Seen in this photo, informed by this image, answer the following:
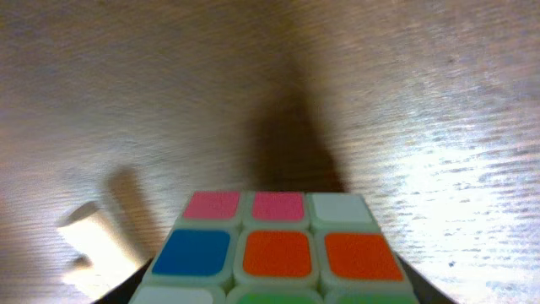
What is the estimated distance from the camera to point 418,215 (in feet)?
0.347

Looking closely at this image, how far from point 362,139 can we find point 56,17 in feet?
0.369

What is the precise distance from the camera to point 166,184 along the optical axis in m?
0.117

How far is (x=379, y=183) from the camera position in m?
0.102

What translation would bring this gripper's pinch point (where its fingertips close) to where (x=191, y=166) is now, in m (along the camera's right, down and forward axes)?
(-0.031, -0.028, 0.016)

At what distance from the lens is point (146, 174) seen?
11.6cm

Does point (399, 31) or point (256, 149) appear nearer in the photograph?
point (399, 31)

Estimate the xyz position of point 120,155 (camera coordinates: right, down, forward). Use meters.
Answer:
(-0.062, 0.002, 0.114)

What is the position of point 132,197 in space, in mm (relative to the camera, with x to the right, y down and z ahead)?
(-62, 21, 124)

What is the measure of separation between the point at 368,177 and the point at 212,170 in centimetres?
6.0

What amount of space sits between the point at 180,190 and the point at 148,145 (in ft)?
0.077

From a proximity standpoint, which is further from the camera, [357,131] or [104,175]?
[104,175]

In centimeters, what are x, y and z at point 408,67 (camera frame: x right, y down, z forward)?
(4.3, -2.5, 8.3)

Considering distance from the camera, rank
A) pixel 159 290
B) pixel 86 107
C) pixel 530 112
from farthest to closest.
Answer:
pixel 86 107 > pixel 530 112 > pixel 159 290

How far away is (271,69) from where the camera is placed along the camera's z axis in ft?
0.292

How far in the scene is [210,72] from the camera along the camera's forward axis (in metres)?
0.092

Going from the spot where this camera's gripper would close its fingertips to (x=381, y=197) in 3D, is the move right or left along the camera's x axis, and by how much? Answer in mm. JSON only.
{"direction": "right", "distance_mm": 44}

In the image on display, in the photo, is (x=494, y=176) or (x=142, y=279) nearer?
(x=142, y=279)

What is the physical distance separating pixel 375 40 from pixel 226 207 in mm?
66

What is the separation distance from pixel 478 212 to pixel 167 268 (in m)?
0.109

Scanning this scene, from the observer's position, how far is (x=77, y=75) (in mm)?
100

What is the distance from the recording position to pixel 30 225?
0.145 metres

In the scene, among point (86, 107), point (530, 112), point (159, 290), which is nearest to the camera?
point (159, 290)

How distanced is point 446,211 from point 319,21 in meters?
0.084

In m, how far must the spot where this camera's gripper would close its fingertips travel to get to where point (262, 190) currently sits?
0.025

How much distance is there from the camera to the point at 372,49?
82 mm

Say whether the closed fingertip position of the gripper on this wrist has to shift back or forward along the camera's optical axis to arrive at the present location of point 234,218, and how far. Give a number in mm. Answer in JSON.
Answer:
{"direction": "back", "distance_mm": 19}
